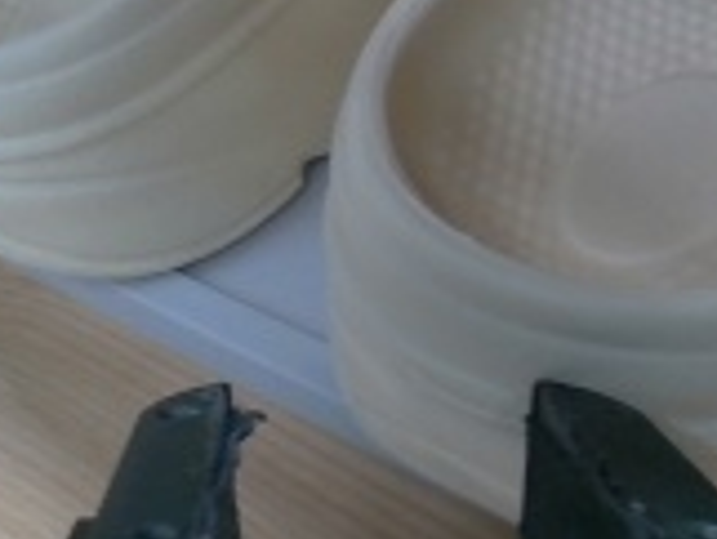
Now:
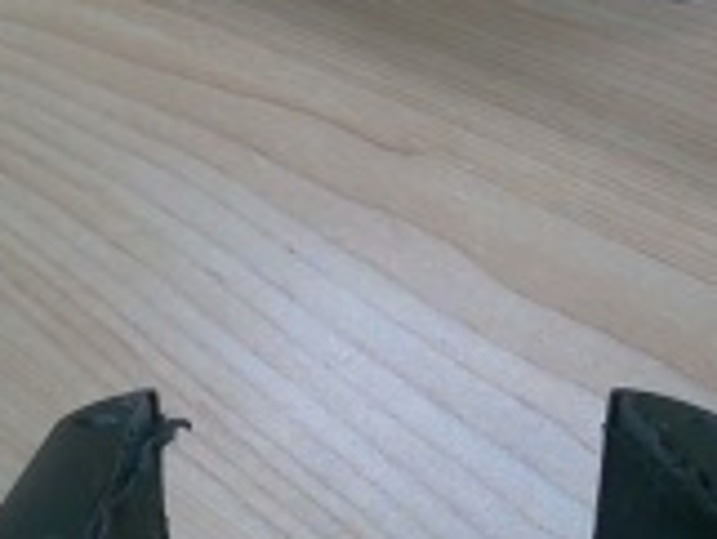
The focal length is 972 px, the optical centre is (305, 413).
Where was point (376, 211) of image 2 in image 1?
out of view
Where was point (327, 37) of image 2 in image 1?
out of view
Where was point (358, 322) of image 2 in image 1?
out of view
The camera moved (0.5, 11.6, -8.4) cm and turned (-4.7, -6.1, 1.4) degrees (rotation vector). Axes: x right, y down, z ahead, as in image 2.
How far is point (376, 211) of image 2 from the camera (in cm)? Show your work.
In image 1: out of view, so can't triangulate
Depth by eye: about 20.8 cm
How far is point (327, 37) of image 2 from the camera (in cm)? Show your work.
In image 1: out of view, so can't triangulate
Depth by eye: about 23.6 cm
